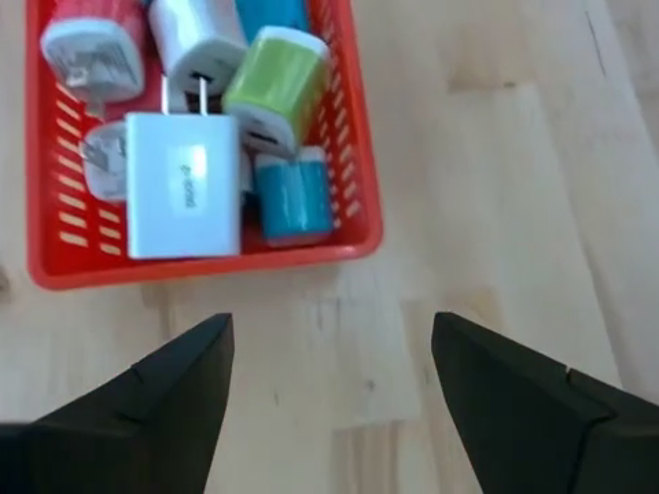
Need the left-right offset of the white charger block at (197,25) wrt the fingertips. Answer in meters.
Probably 0.043 meters to the left.
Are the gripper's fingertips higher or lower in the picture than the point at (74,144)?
The gripper's fingertips are lower in the picture.
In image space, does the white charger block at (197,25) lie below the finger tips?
No.
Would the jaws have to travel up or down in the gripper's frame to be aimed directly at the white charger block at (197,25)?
It's up.
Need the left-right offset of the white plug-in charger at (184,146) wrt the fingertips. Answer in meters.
Probably 0.045 meters to the left.
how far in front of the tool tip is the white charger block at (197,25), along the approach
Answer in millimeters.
64 millimeters forward.
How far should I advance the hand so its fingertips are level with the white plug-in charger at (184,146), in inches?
1.7 inches from the fingertips.
